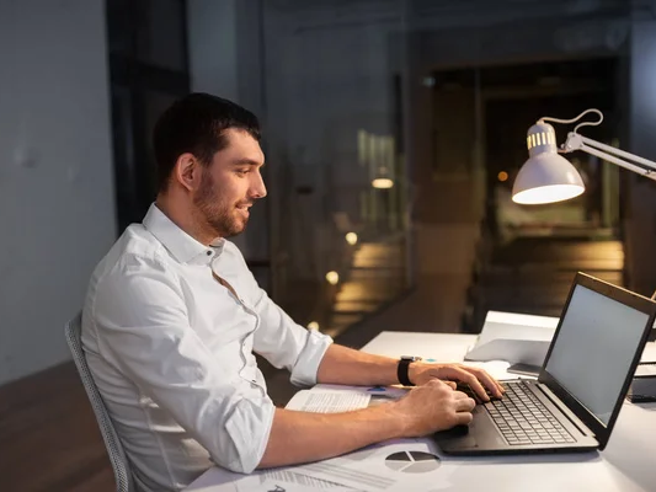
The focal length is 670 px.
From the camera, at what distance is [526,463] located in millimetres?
1064

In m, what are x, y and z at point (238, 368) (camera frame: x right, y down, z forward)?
(-0.20, 0.27, 1.46)

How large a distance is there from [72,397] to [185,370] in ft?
7.31

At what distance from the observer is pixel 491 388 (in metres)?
1.37

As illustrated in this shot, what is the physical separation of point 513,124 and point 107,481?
259 centimetres

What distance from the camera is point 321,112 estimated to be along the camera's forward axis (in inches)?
157

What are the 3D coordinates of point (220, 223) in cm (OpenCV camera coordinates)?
(-23, -5, 141)

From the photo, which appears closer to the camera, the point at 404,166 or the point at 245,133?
the point at 245,133

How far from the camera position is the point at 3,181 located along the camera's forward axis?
268 cm

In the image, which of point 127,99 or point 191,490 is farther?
point 127,99

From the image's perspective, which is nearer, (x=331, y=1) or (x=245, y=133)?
(x=245, y=133)

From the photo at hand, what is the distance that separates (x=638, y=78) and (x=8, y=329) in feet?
10.2

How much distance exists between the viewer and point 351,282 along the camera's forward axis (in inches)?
169

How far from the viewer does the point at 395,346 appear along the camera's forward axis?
6.43 ft

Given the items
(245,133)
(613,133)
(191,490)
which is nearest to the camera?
(191,490)

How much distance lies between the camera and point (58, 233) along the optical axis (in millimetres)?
2971

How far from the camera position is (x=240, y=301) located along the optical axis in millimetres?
1499

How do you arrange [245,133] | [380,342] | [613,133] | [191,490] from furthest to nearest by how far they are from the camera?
1. [613,133]
2. [380,342]
3. [245,133]
4. [191,490]

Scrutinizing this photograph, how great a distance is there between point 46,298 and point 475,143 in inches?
90.2

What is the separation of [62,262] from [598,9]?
2.85 metres

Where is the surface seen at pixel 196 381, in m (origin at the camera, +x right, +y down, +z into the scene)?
(-0.21, 0.22, 1.08)

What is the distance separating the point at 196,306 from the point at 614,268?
265cm

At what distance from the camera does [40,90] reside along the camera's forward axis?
286 cm
